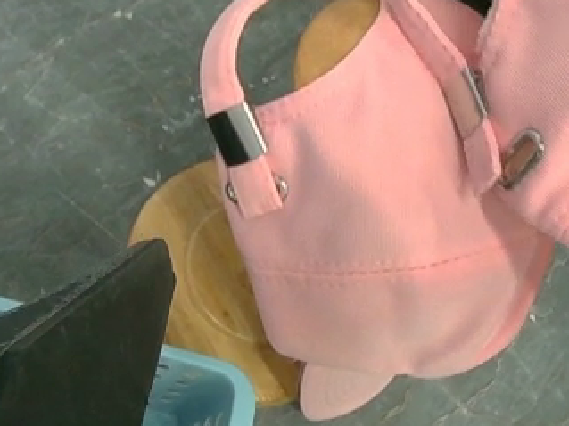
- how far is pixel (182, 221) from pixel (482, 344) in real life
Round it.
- 20 centimetres.
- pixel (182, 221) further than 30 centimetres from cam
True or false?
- True.
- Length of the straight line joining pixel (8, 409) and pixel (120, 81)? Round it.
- 40 centimetres.
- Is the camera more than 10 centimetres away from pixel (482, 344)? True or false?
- True.
